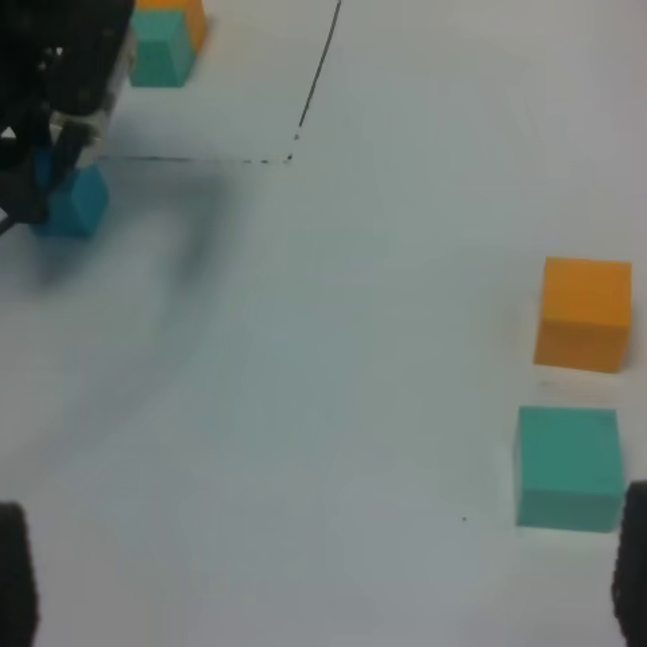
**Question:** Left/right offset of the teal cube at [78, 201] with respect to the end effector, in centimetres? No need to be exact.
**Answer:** Left by 12 cm.

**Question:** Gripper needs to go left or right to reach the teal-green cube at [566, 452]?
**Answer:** Right.

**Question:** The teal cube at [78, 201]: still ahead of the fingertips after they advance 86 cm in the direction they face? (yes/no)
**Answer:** No.

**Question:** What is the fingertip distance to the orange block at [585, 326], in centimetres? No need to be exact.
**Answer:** 30 cm.

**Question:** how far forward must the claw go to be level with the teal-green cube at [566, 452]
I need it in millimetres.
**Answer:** 198 mm.

